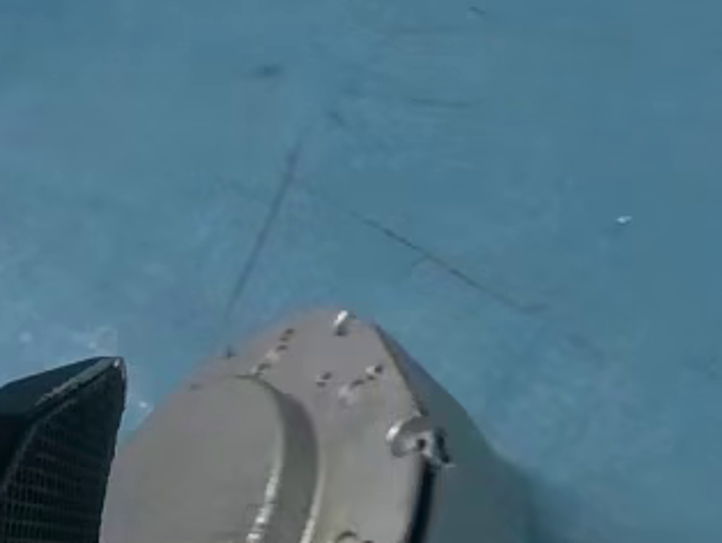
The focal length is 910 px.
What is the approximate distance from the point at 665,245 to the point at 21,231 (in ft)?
0.649

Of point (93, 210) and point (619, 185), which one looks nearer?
point (619, 185)

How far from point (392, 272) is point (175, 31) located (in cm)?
15.8

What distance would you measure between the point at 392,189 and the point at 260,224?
1.50 inches

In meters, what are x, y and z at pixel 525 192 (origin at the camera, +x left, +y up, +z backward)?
(-0.041, 0.019, -0.225)

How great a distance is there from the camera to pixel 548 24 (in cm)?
26.1

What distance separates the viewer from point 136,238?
0.266 m

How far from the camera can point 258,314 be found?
23.1 centimetres

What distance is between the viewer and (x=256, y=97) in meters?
0.287

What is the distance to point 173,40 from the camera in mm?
327

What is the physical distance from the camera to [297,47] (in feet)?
0.971

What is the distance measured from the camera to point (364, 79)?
27.4 cm

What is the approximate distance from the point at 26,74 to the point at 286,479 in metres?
0.281

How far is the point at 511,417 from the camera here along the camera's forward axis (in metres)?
0.188

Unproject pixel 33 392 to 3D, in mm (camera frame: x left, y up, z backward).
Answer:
(31, -12, -86)

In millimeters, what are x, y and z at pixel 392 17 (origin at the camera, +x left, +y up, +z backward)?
(-10, 80, -288)

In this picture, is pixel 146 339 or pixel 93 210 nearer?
pixel 146 339

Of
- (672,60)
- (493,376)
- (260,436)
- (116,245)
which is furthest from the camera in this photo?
(116,245)

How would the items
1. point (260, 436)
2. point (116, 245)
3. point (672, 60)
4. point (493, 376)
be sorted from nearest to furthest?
point (260, 436) → point (493, 376) → point (672, 60) → point (116, 245)

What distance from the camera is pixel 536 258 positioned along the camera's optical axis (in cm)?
21.2

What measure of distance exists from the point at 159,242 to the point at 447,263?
8.9 cm

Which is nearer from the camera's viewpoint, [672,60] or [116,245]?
[672,60]
